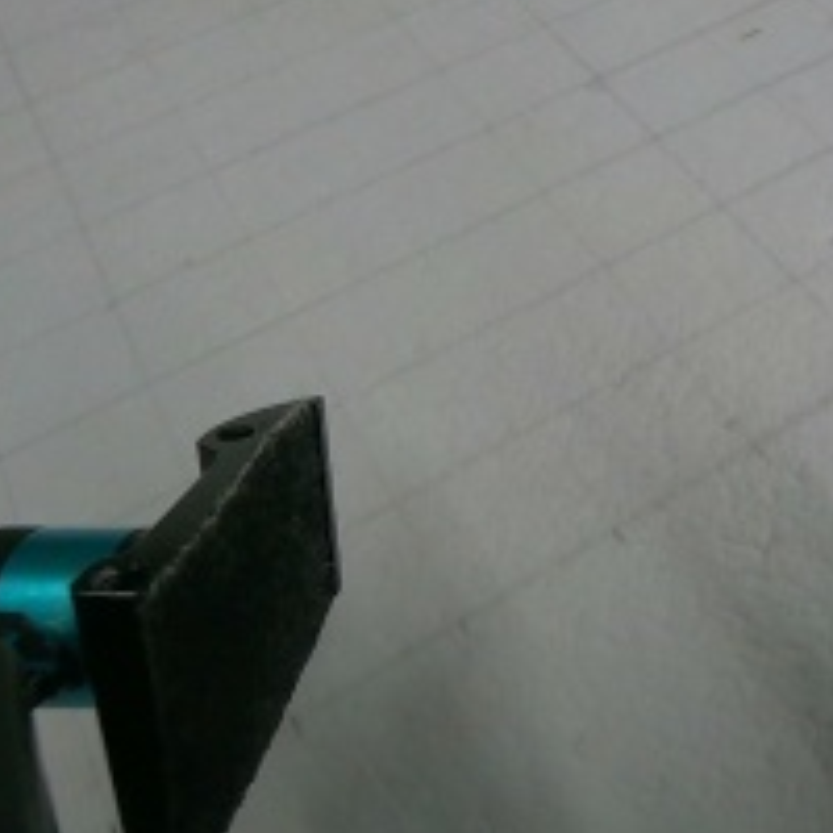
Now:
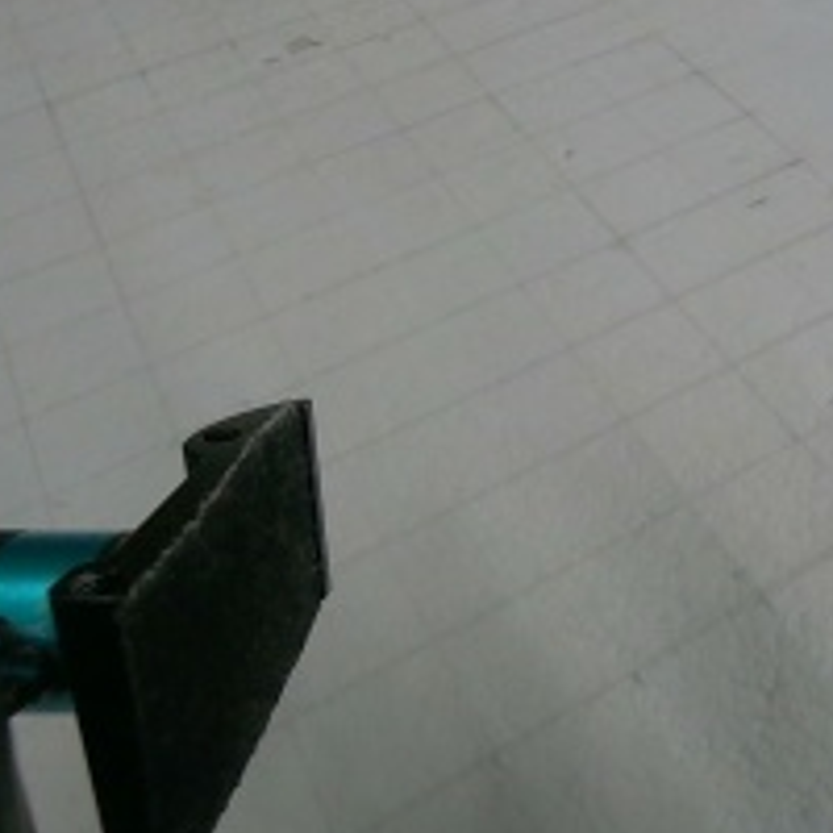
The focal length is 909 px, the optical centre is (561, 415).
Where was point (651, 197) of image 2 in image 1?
[632, 33]
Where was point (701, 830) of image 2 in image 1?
[690, 692]
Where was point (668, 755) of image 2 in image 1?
[653, 614]
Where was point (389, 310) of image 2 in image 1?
[344, 160]
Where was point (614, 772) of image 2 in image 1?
[593, 633]
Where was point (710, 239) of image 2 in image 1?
[697, 74]
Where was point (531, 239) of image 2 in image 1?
[499, 81]
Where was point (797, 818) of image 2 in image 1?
[795, 676]
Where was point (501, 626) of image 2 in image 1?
[468, 485]
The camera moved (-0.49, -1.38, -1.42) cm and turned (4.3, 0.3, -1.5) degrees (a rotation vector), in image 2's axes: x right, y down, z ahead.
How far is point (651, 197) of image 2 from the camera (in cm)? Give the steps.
Match in image 1: (632, 33)
Lens distortion: small
With the camera's turn undone = (632, 33) rotated by (-4.3, -0.3, 1.5) degrees = (634, 113)
Parallax in y = 113 - 197 = -84 px
Pixels from centre = 113 - 415 = -302 px
Depth = (focal length * move down - pixels from centre * move ahead) / parallax = (909 * (-1.38) - (-302) * (-1.42)) / (-84) = (-1254.42 - 428.84) / (-84) = -1683.26 / (-84) = 20.0 cm
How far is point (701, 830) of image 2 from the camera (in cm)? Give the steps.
Match in image 1: (690, 692)
Lens distortion: small
With the camera's turn undone = (690, 692) rotated by (-4.3, -0.3, 1.5) degrees = (680, 772)
Parallax in y = 772 - 830 = -58 px
Pixels from centre = 772 - 415 = 357 px
Depth = (focal length * move down - pixels from centre * move ahead) / parallax = (909 * (-1.38) - 357 * (-1.42)) / (-58) = (-1254.42 - (-506.94)) / (-58) = -747.48 / (-58) = 12.9 cm
